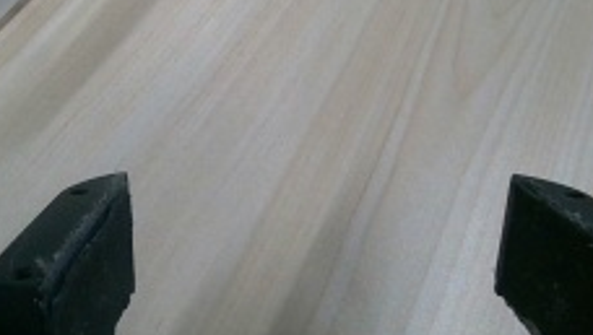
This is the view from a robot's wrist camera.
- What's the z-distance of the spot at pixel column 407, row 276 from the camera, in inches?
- ~5.9 in.
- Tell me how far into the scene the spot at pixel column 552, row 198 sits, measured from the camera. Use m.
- ~0.087 m.
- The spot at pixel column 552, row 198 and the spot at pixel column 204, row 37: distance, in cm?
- ~11.4 cm.
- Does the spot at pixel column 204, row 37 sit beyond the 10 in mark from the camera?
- No.
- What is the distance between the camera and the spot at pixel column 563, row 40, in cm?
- ~19.9 cm.
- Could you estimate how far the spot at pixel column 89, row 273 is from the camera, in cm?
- ~7.5 cm.
